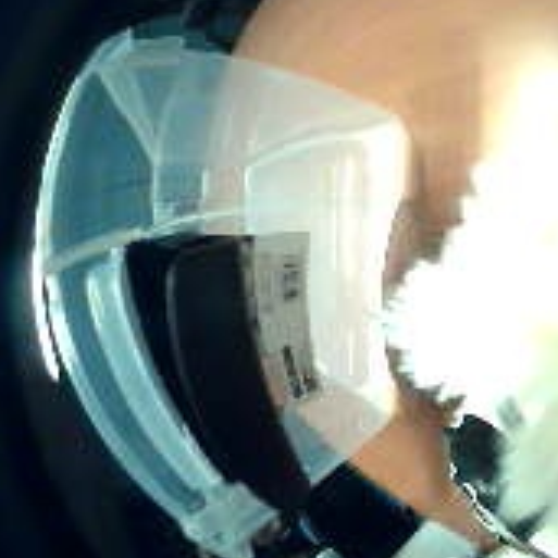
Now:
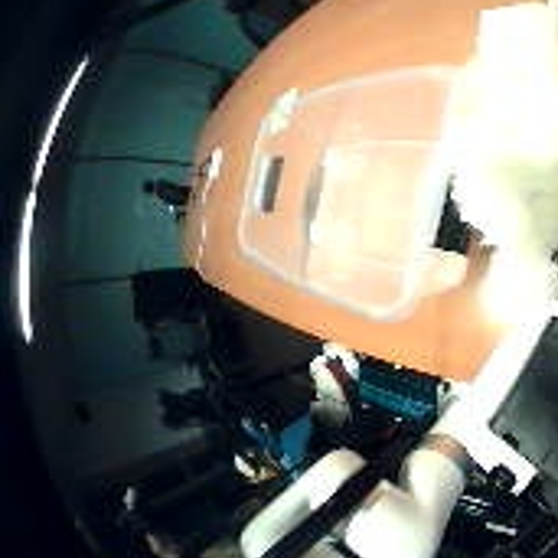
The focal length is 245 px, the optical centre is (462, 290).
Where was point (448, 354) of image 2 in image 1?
[406, 488]
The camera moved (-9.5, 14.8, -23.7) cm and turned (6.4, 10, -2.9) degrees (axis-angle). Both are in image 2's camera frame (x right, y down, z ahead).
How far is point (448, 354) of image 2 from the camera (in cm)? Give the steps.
Same point in image 1: (406, 488)
Lens distortion: too large to triangulate
Depth by eye ≈ 43.7 cm
